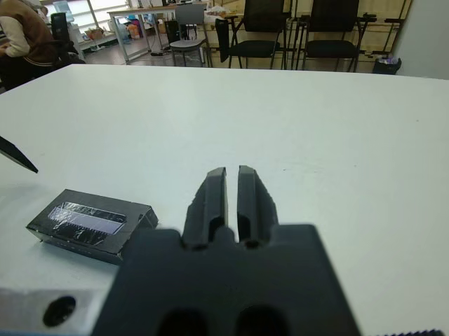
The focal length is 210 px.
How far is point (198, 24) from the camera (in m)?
2.413
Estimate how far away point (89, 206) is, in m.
0.219
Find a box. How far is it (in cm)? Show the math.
Position in the image: (91, 225)
Edges: (86, 255), (98, 195)
Size in the image = √((98 − 86)² + (255 − 195)²) = 61 px
Actual size ≈ 6.3 cm
Depth = focal length × actual size ÷ size in the image = 210 × 6.3 ÷ 61 = 21.7 cm
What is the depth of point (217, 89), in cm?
52.0
